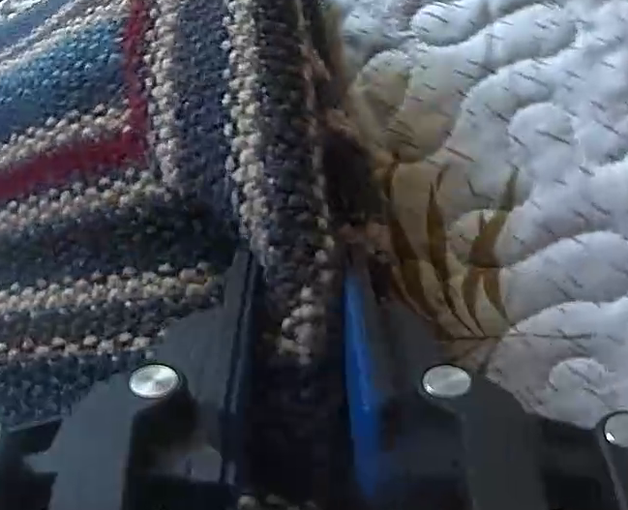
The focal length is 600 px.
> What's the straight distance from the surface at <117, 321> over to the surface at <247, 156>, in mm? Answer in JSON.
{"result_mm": 48}
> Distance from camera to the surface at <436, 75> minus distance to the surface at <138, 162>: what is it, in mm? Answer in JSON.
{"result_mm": 27}
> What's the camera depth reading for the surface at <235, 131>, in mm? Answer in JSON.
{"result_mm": 121}
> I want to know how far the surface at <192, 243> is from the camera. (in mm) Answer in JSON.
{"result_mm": 126}
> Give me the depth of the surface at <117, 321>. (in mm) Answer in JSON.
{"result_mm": 129}
